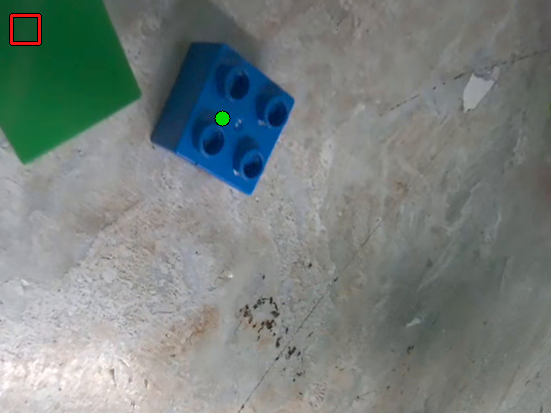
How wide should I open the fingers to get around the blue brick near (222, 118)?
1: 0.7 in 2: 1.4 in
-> 2
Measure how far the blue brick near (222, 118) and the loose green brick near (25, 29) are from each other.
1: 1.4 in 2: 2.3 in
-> 2
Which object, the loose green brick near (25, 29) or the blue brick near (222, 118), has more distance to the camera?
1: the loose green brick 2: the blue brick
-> 2
